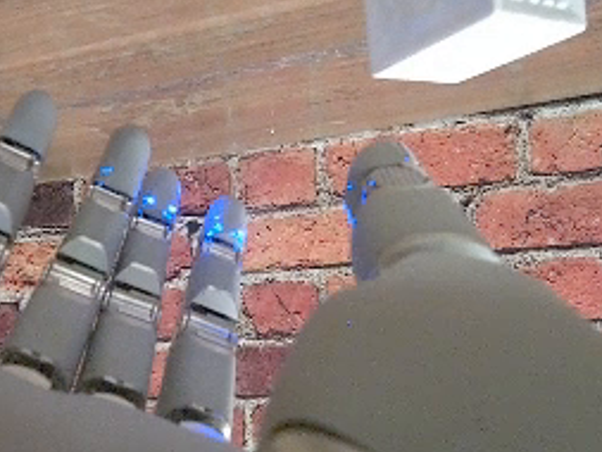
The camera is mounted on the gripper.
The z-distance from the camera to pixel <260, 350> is 24.4 inches.
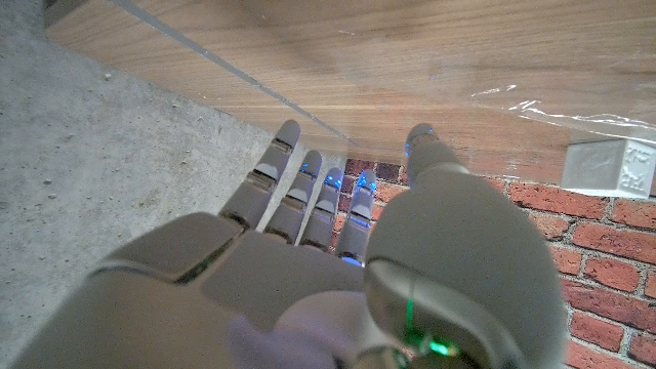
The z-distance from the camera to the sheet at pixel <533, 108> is 8.5 inches.
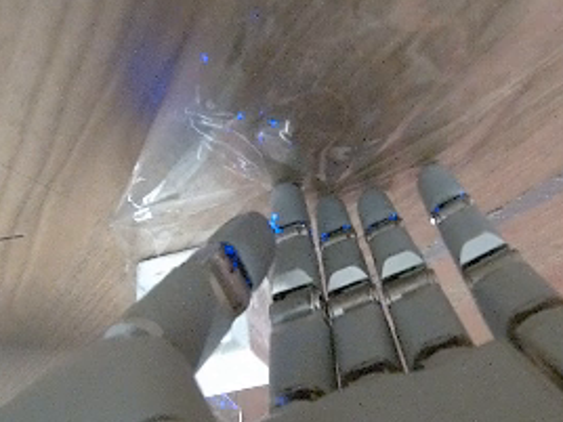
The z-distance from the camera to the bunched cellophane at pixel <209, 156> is 6.3 inches.
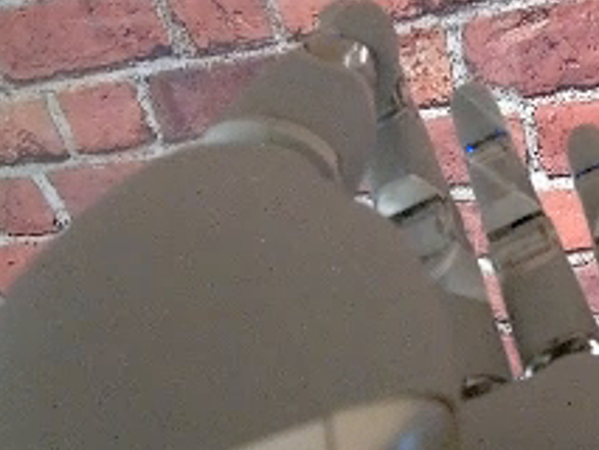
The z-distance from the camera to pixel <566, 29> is 15.8 inches.
